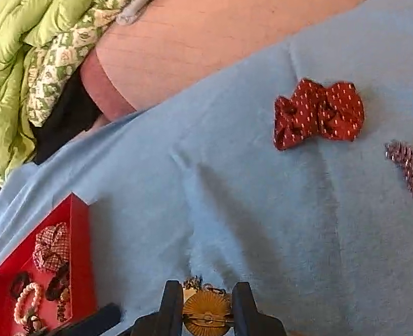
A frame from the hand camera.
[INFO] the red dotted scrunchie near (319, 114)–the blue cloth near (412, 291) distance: 6 in.
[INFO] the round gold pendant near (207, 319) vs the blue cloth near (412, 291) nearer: The round gold pendant.
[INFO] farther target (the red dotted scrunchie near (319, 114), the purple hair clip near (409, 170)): The red dotted scrunchie.
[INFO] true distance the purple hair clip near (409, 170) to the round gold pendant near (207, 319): 7 in.
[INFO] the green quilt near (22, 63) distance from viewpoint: 27 in.
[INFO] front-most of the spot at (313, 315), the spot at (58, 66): The spot at (313, 315).
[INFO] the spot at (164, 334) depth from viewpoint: 3 in.
